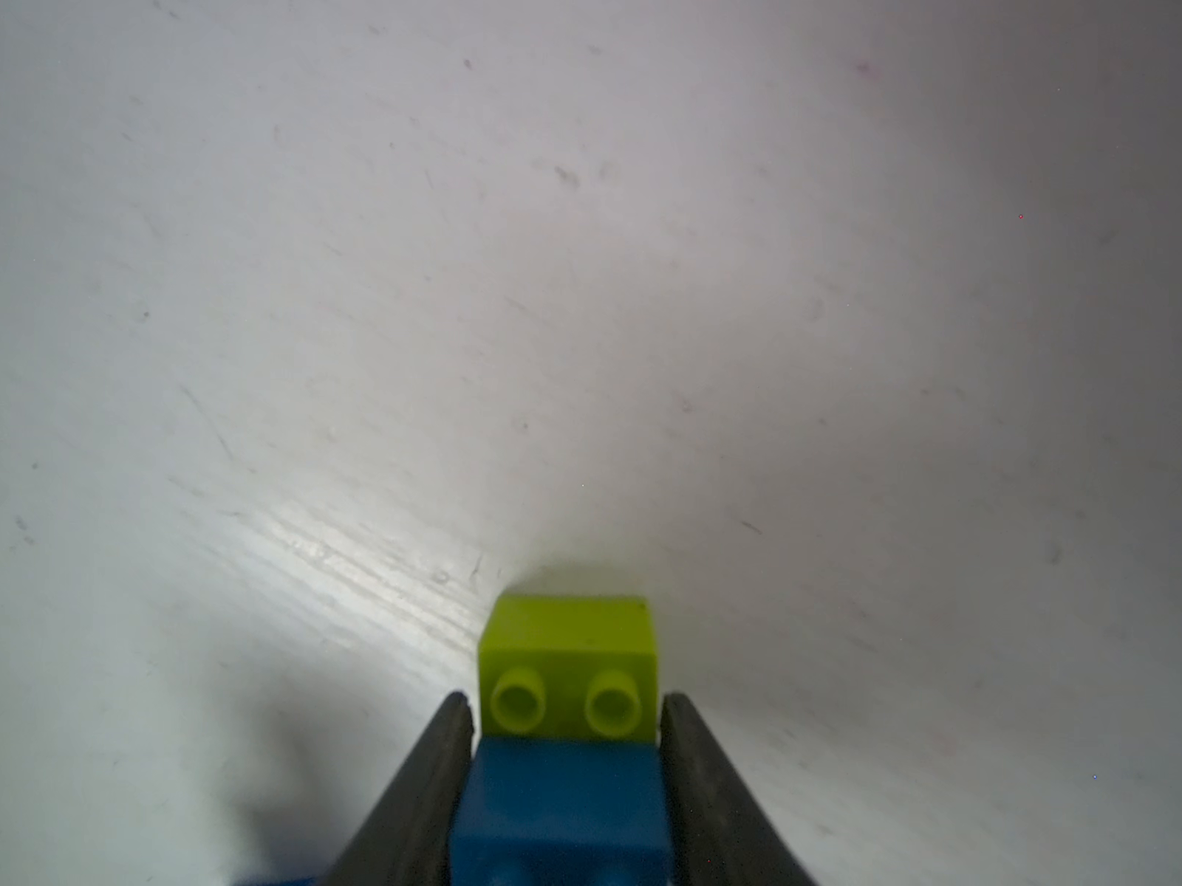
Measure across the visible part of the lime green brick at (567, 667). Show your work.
True size ~ 3.1 cm
Edge pixels: (478, 664), (657, 671)
Size in the image = sqrt((657 - 478)**2 + (671 - 664)**2) = 179 px
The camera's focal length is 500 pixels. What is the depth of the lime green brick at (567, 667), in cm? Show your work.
Distance = focal length * true size / size in the image = 500 * 3.1 / 179 = 8.7 cm
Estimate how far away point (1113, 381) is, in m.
0.094
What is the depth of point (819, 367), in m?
0.097
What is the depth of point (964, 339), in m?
0.095
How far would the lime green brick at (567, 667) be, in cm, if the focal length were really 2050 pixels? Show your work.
Distance = focal length * true size / size in the image = 2050 * 3.1 / 179 = 35.5 cm
